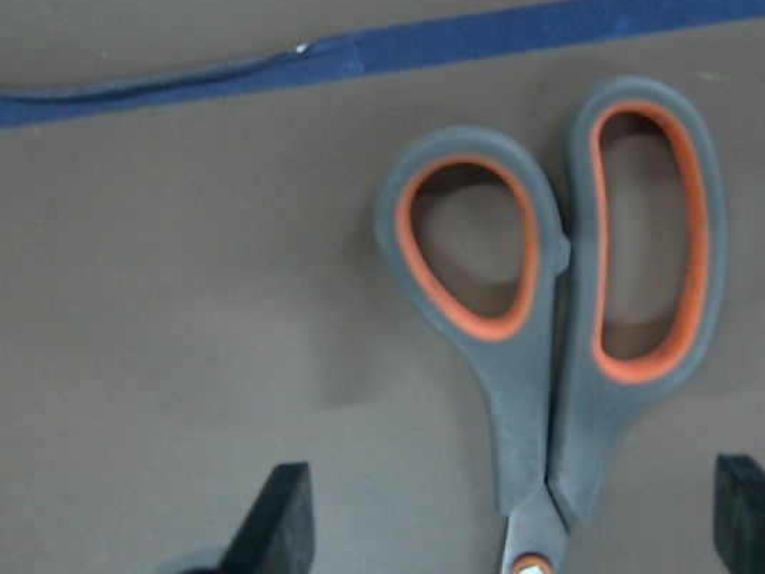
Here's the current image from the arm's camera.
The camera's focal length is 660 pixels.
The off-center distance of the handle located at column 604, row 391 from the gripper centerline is 0.023 meters to the right.
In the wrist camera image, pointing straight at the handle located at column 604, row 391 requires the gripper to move up.
